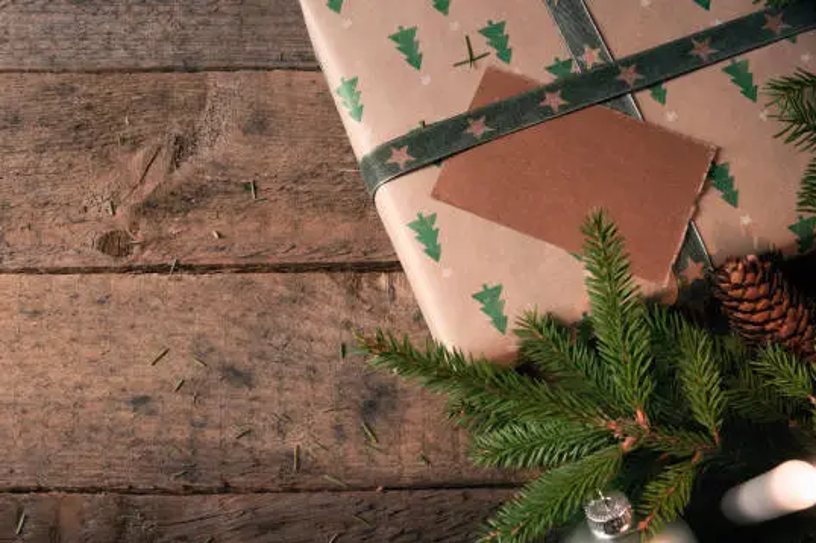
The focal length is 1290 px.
1. What would you say the width of the pine cone at (765, 305) is? Tell me briefly.
The width of the pine cone at (765, 305) is 0.029 metres.
2. I'm curious how wide the blank cardboard gift tag at (581, 178) is. Answer in a sentence.
The breadth of the blank cardboard gift tag at (581, 178) is about 0.062 metres.
3. What distance is there between the evergreen twig at (549, 501) and the blank cardboard gift tag at (581, 178)? Answer in a sentence.
The 3D distance between the evergreen twig at (549, 501) and the blank cardboard gift tag at (581, 178) comes to 0.153 metres.
